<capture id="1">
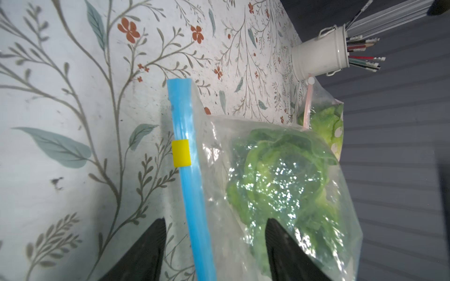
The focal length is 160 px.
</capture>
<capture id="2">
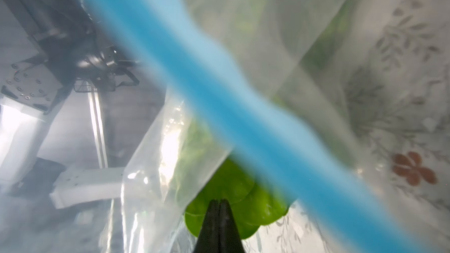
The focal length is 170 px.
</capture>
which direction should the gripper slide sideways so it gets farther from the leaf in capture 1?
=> right
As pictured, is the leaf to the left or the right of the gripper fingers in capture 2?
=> right
